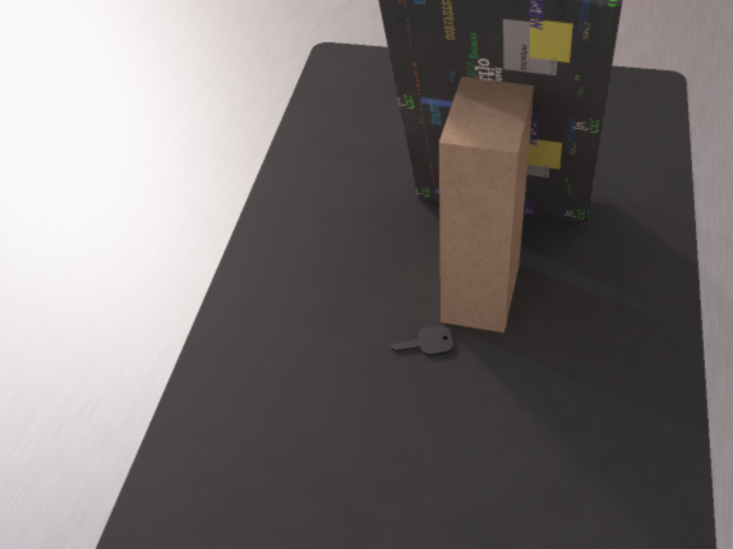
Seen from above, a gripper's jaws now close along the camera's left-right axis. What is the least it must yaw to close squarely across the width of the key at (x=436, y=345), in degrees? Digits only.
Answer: 87
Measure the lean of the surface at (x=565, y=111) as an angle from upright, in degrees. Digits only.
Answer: 19
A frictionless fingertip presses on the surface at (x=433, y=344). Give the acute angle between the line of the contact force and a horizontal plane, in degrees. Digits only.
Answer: 90
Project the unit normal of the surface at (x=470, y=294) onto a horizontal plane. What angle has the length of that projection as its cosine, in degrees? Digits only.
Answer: 0
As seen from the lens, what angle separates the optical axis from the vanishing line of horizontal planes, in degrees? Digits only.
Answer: 48
